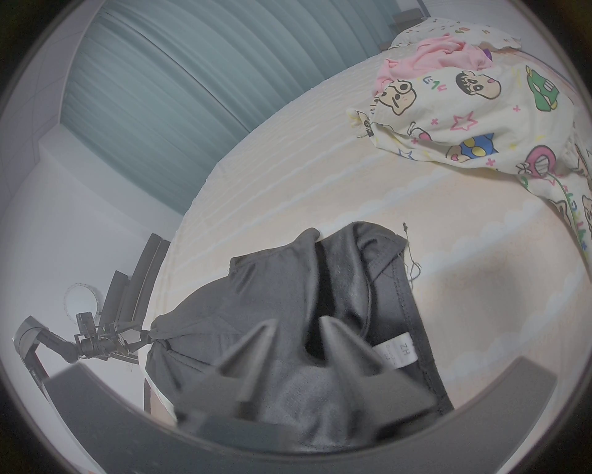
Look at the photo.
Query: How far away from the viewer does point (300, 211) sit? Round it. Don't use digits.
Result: twenty-two centimetres
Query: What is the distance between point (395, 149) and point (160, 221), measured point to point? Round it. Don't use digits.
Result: two hundred fifty-four centimetres
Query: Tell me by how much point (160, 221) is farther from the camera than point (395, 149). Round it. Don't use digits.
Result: one hundred sixty-one centimetres
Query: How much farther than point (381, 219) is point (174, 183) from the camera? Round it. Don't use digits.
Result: one hundred forty-eight centimetres
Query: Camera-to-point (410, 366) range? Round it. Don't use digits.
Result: seven centimetres
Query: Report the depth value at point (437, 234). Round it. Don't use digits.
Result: ten centimetres
